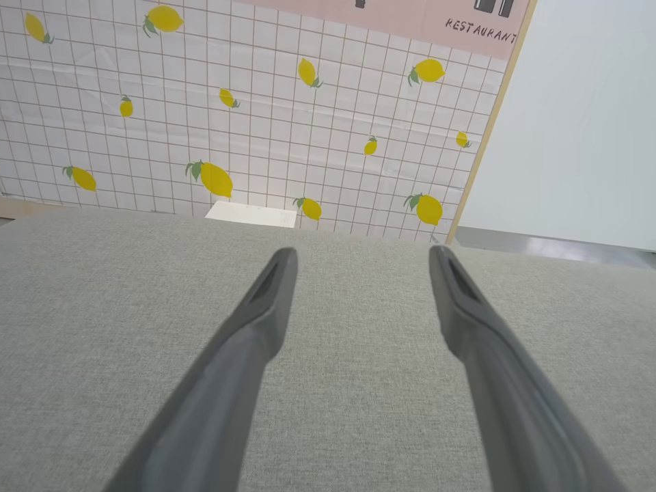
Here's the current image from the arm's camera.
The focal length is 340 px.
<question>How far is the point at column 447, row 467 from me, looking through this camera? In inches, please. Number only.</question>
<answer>7.5</answer>
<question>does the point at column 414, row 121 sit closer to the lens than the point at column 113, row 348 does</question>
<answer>Nope.</answer>
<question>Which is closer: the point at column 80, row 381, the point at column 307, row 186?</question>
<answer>point at column 80, row 381</answer>
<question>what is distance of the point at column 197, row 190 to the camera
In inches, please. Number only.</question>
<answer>35.5</answer>
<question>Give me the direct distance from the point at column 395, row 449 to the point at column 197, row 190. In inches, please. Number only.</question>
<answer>33.4</answer>
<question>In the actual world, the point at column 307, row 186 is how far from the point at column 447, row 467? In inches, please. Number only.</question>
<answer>30.5</answer>
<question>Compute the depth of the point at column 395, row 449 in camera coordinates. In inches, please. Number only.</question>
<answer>7.7</answer>
